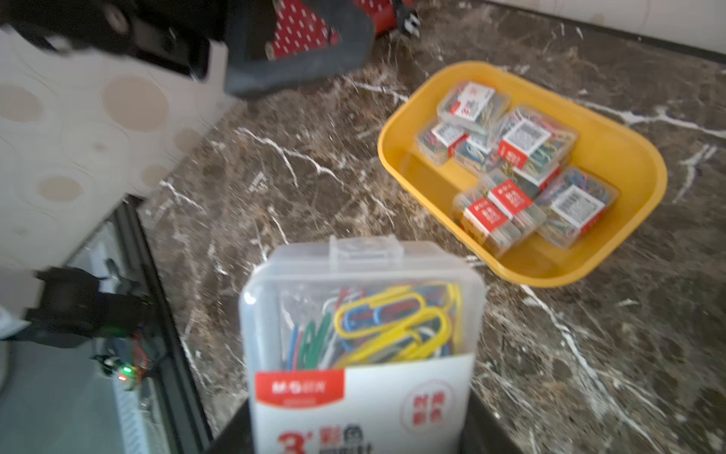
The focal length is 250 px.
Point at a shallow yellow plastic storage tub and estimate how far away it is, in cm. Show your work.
Position in the image: (613, 153)
Opposite edges: (432, 76), (615, 247)
Span in pixels = sqrt((615 - 432)^2 + (247 - 76)^2) = 250 px
True span ≈ 24.7 cm
Depth = focal length * true span / span in pixels = 250 * 24.7 / 250 = 24.7 cm
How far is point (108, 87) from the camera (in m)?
0.480
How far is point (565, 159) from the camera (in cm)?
26.5
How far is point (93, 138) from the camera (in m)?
0.507
